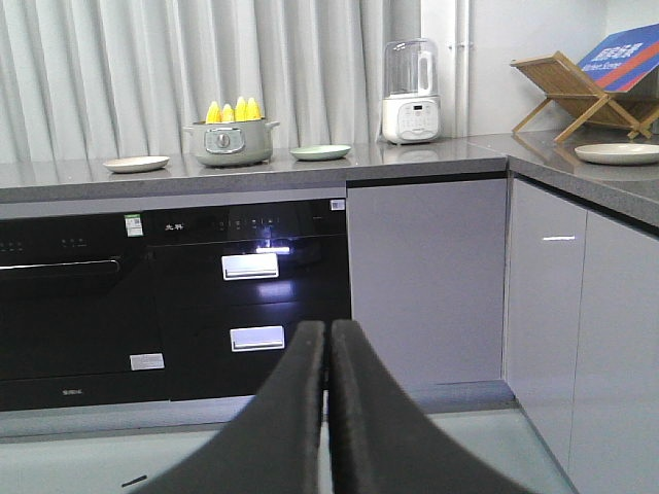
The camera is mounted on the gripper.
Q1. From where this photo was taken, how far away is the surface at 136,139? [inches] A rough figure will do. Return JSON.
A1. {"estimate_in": 79}

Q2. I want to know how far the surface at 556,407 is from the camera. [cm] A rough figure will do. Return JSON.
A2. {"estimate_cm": 125}

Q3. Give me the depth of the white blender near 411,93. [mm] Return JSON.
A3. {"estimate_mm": 1840}

